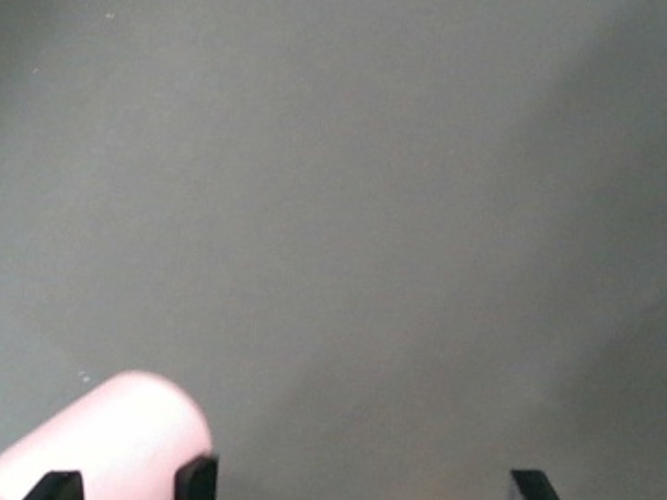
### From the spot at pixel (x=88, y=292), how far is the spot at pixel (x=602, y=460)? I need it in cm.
roughly 61.5cm

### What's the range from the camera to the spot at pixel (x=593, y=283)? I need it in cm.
roughly 71.9cm

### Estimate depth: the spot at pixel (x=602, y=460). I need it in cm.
roughly 80.7cm

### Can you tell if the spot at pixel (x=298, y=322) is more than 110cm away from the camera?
no

